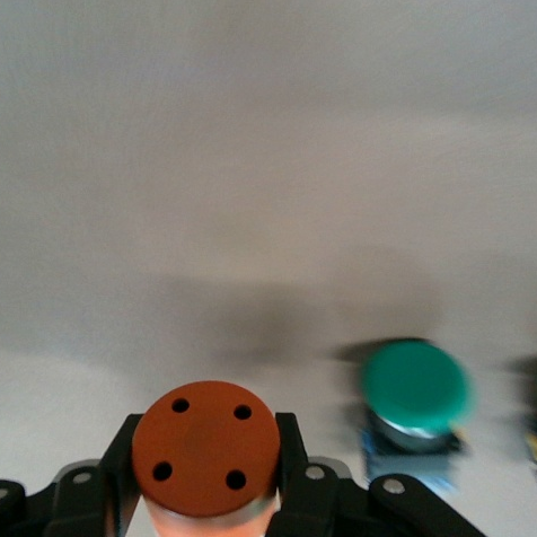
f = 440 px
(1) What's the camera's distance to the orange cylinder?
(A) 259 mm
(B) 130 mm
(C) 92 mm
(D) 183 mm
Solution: B
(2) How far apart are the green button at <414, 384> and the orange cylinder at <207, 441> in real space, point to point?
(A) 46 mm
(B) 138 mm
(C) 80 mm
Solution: C
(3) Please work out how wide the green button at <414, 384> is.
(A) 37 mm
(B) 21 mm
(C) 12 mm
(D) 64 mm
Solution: A
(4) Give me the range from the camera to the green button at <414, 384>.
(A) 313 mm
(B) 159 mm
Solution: B
